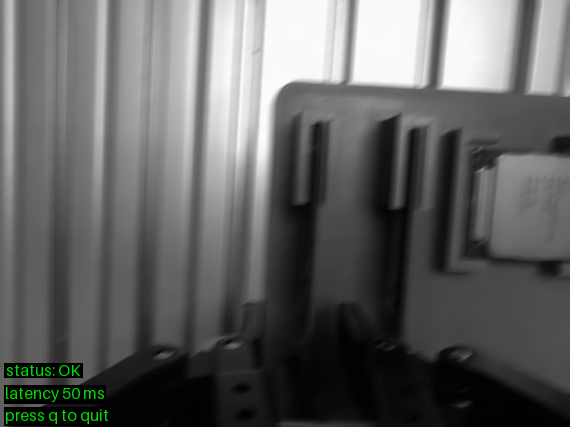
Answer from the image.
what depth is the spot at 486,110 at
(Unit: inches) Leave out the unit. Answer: 6.9
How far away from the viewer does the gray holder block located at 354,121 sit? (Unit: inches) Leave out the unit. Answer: 6.8
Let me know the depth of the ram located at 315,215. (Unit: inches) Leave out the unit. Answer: 6.3
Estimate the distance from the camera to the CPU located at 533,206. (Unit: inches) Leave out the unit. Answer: 6.5
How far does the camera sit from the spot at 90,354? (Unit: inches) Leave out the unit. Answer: 7.3
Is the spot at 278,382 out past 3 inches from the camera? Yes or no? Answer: yes
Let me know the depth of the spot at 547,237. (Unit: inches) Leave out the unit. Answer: 6.6
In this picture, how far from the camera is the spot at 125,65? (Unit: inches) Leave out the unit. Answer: 6.8
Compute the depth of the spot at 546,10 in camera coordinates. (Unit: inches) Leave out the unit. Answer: 7.1
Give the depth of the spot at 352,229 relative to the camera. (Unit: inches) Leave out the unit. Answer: 7.0
